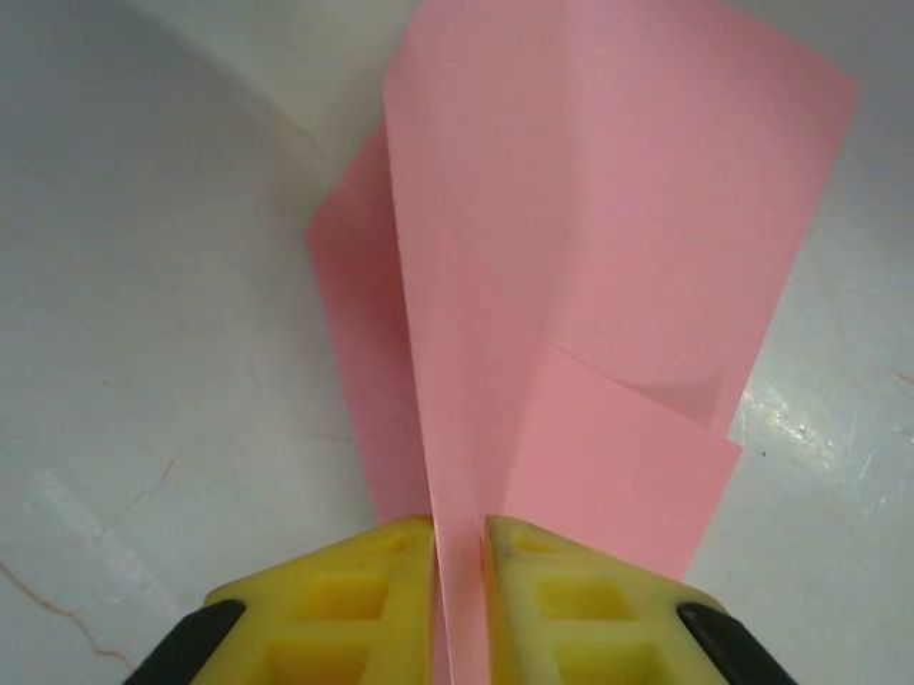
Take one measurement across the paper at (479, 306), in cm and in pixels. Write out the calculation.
Physical size ≈ 9.5 cm
Edge pixels: (314, 251), (738, 393)
Size in the image = √((738 − 314)² + (393 − 251)²) = 447 px
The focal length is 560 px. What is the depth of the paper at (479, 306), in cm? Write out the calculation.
Distance = focal length × physical size ÷ size in the image = 560 × 9.5 ÷ 447 = 11.9 cm
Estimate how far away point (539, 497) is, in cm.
10.8
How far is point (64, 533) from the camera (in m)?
0.103
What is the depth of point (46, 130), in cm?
12.4
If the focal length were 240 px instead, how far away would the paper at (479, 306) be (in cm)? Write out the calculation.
Distance = focal length × physical size ÷ size in the image = 240 × 9.5 ÷ 447 = 5.1 cm
